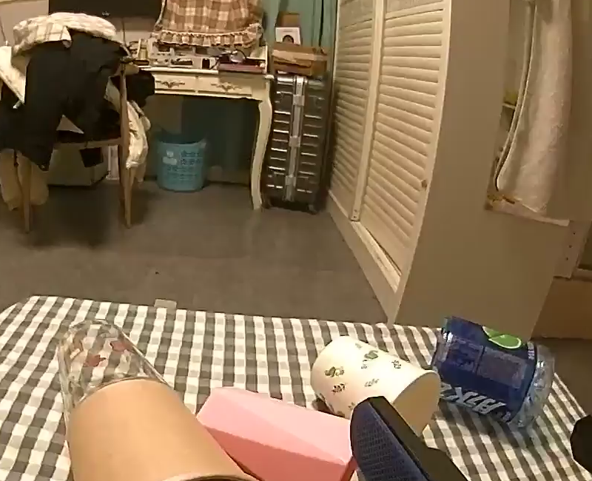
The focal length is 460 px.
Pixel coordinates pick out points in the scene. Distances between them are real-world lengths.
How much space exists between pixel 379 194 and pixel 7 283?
1492 millimetres

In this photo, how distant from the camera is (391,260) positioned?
1.72m

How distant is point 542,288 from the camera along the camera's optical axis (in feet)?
4.84

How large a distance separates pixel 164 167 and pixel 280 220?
2.464 ft

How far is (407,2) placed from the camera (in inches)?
62.26

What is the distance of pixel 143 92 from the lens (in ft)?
6.04

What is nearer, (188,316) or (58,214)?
(188,316)

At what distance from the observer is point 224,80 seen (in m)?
2.17

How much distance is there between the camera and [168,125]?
2607 mm

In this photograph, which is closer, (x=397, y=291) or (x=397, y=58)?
(x=397, y=291)

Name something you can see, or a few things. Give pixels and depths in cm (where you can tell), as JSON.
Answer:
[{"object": "wardrobe", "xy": [402, 59], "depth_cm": 164.3}, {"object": "pink faceted cup", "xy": [280, 455], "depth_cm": 22.5}, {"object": "clear glass", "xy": [106, 362]}, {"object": "white patterned paper cup", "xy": [372, 381], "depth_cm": 29.1}]

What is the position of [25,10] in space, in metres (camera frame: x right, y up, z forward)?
(-1.575, 1.509, 2.233)

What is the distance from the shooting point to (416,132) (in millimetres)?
1500

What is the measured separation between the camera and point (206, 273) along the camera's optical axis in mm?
1653

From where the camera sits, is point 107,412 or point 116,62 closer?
point 107,412

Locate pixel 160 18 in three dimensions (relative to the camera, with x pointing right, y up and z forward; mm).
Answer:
(-679, 1257, 2253)

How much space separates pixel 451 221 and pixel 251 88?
51.32 inches

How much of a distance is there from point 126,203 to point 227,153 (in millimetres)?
897
